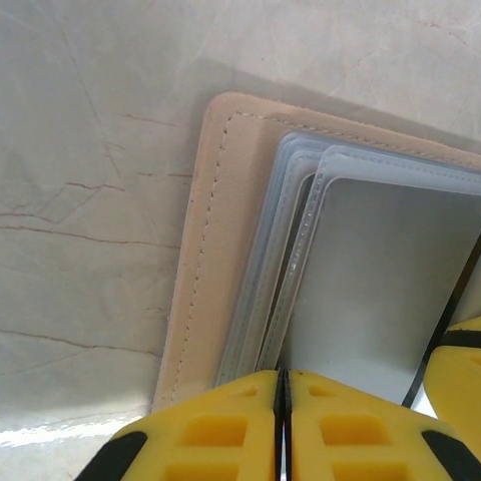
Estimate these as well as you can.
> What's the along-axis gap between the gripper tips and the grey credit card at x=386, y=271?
0.021 meters
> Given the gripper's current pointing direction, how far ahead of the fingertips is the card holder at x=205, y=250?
0.006 meters
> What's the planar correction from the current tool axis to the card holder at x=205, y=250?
0.016 meters left and 0.034 meters up
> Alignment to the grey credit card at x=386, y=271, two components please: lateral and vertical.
0.027 meters right and 0.021 meters up
